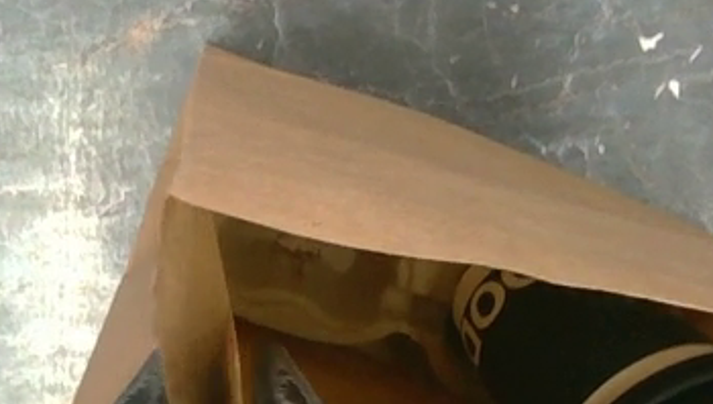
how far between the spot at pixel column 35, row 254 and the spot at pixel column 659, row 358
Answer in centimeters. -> 27.2cm
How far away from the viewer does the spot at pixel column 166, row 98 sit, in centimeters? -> 40.1cm
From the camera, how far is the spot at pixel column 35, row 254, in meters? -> 0.404m
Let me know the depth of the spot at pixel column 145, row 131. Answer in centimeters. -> 40.2cm
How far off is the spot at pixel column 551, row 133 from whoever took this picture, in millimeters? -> 432mm
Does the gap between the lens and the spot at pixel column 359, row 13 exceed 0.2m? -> yes
